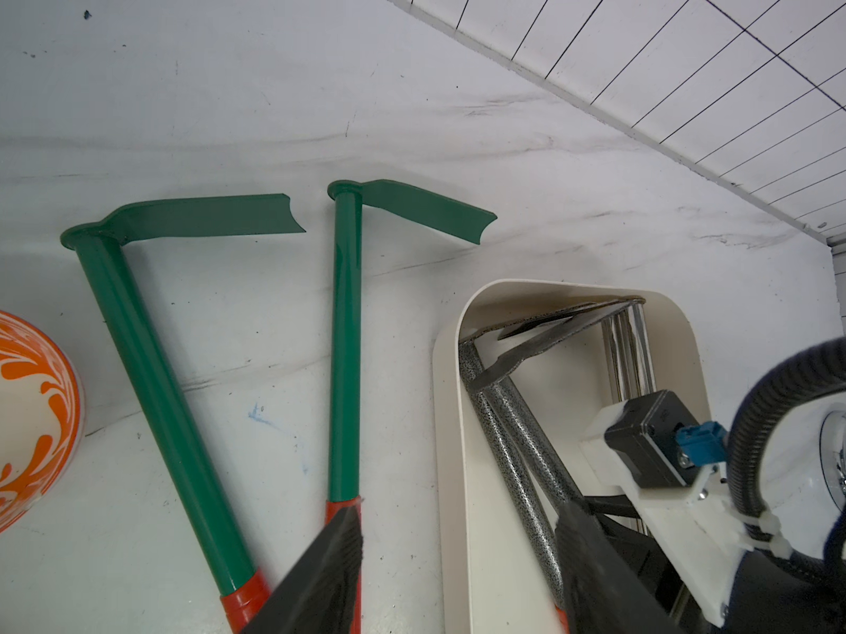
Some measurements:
(1) Relative to where the hand is now, is the orange-patterned bowl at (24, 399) left or right?
Solution: left
(2) How much further along its pointing direction must the tool tip go to reach the level of the orange-patterned bowl, in cm?
Solution: about 10.1 centimeters
